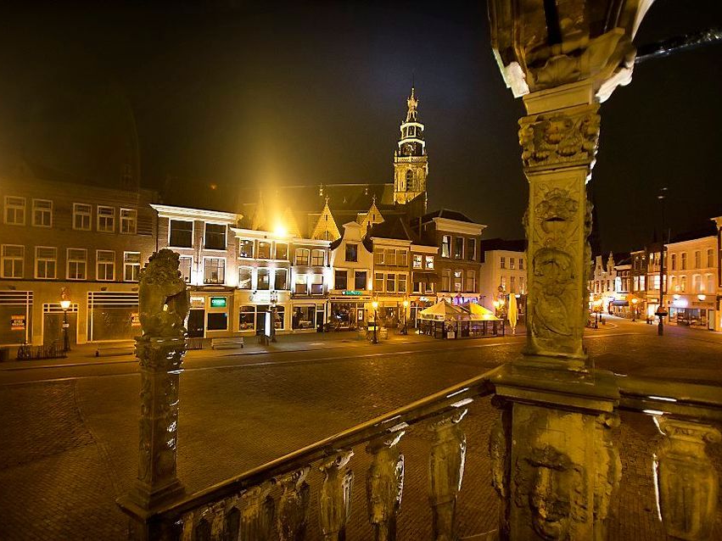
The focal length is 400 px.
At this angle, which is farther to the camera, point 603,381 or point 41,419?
point 41,419

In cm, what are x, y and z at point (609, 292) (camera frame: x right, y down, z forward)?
(4121, 360, 6534)

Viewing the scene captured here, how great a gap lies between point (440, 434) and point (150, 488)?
2.35 m

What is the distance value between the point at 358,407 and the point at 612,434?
9516 millimetres

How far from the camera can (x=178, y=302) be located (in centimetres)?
359

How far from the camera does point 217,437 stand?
8.90m

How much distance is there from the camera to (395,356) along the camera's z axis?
67.3ft

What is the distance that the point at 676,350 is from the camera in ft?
74.9

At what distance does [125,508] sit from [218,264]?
27871 millimetres

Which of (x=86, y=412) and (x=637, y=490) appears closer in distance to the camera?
(x=637, y=490)

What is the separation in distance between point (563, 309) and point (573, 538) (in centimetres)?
126

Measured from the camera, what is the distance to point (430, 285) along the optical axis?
1545 inches

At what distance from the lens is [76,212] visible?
25167 mm

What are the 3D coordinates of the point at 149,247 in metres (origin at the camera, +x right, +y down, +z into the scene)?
(-14.40, -1.58, 27.39)

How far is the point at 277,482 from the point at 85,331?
27290mm

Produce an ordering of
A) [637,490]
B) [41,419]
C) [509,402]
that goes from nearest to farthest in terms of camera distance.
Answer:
[509,402] < [637,490] < [41,419]

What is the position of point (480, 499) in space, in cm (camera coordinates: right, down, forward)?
(182, 348, 603)

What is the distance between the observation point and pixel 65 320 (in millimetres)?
20827

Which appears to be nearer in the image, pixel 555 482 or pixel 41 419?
pixel 555 482

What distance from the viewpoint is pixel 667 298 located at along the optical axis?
45340 millimetres

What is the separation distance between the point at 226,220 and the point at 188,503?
2845 centimetres

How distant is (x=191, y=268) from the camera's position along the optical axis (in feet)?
92.6

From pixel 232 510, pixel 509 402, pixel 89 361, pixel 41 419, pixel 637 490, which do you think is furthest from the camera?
pixel 89 361
